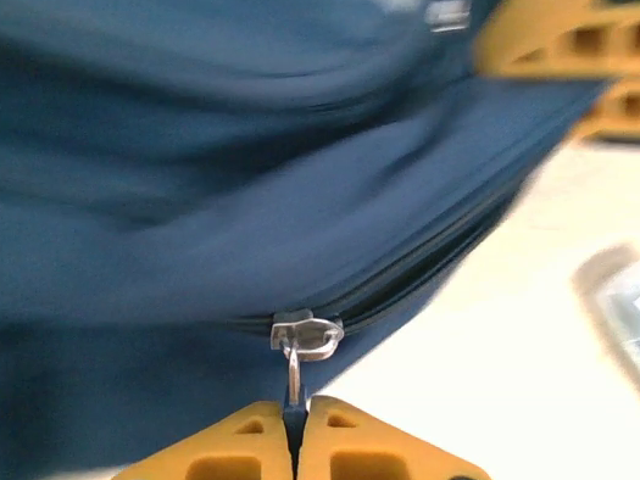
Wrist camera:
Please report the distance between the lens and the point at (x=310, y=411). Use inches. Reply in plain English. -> In this image, the depth of the point at (x=310, y=411) is roughly 3.3 inches.
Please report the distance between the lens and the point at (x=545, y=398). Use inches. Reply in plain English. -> The camera's distance to the point at (x=545, y=398) comes out to 7.7 inches.
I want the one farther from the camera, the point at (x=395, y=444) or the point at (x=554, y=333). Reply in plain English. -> Between the point at (x=395, y=444) and the point at (x=554, y=333), the greater distance from the camera belongs to the point at (x=554, y=333).
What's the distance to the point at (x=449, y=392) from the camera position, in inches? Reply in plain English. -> The point at (x=449, y=392) sits 7.3 inches from the camera.
